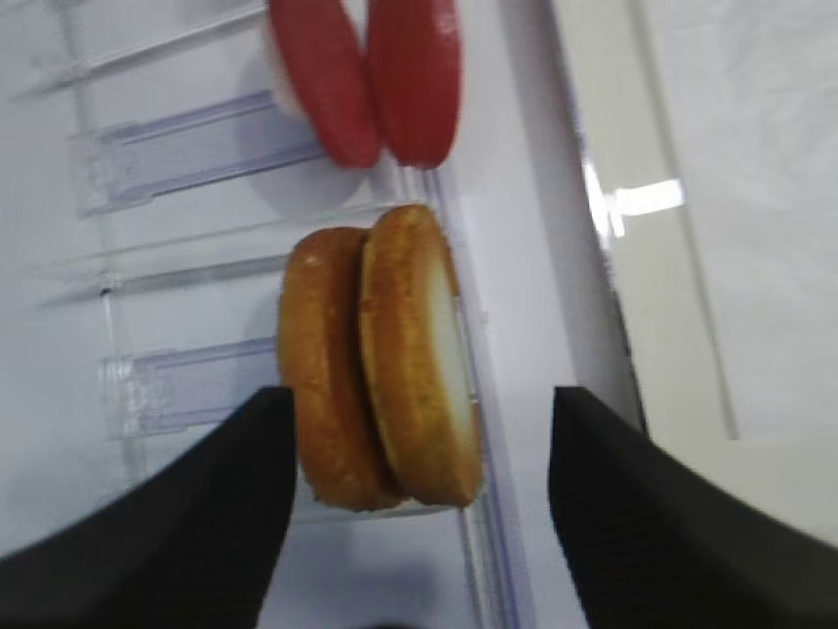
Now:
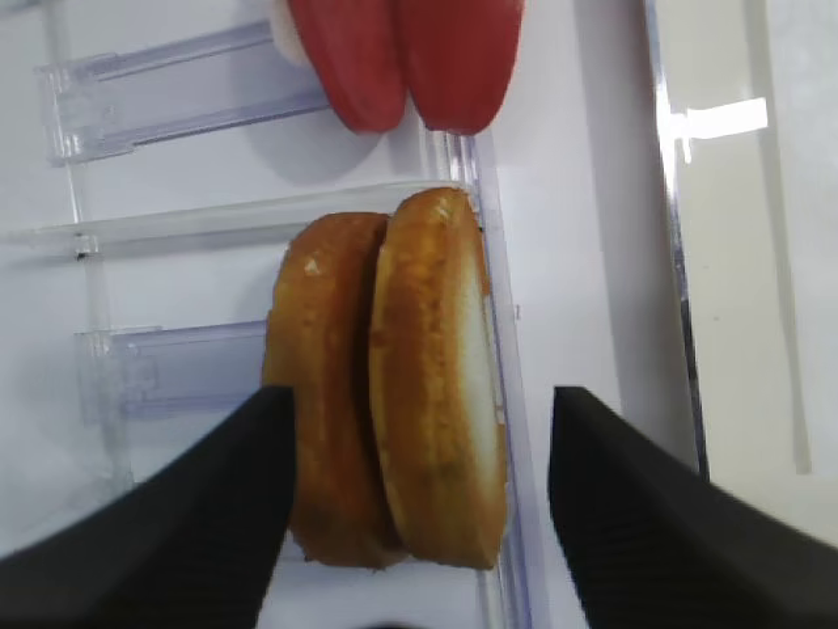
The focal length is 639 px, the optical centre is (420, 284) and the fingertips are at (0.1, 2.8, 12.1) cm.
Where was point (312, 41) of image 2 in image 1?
[303, 91]
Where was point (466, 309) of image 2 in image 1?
[434, 280]
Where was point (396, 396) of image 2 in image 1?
[382, 345]
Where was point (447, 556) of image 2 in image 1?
[431, 486]
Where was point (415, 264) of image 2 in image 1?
[392, 251]
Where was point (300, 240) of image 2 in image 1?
[300, 245]
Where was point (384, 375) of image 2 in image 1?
[372, 332]
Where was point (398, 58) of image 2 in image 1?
[373, 113]
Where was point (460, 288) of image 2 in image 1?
[428, 270]
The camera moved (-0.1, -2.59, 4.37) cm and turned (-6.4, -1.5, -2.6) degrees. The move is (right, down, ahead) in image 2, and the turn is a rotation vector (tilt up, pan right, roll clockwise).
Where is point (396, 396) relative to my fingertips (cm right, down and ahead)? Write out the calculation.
In image 1: (382, 345)
Lens distortion: small
Without the rotation = (382, 345) rotated by (6.4, 1.5, 2.6) degrees = (398, 272)
Parallax in y = 272 - 396 = -124 px
Pixels from centre = 272 - 284 = -12 px
Depth = (focal length * move down - pixels from centre * move ahead) / parallax = (639 * (-2.59) - (-12) * 4.37) / (-124) = (-1655.01 - (-52.44)) / (-124) = -1602.57 / (-124) = 12.9 cm
Right of the camera = (x - centre x) * depth / focal length = (396 - 420) * 12.9 / 639 = -0.5 cm
Down from the camera = (y - centre y) * depth / focal length = (396 - 284) * 12.9 / 639 = 2.3 cm
From the fingertips = (right, down, depth) - fingertips = (-0.5, 2.3, 12.9) - (0.1, 2.8, 12.1) = (-0.6, -0.5, 0.8) cm
Between the fingers? maybe
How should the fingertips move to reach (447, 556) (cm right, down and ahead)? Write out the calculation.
In image 1: (431, 486)
Lens distortion: small
Without the rotation = (431, 486) rotated by (6.4, 1.5, 2.6) degrees = (440, 411)
Parallax in y = 411 - 556 = -145 px
Pixels from centre = 411 - 284 = 127 px
Depth = (focal length * move down - pixels from centre * move ahead) / parallax = (639 * (-2.59) - 127 * 4.37) / (-145) = (-1655.01 - 554.99) / (-145) = -2210 / (-145) = 15.2 cm
Right of the camera = (x - centre x) * depth / focal length = (447 - 420) * 15.2 / 639 = 0.6 cm
Down from the camera = (y - centre y) * depth / focal length = (556 - 284) * 15.2 / 639 = 6.5 cm
From the fingertips = (right, down, depth) - fingertips = (0.6, 6.5, 15.2) - (0.1, 2.8, 12.1) = (0.5, 3.7, 3.1) cm
Between the fingers? no
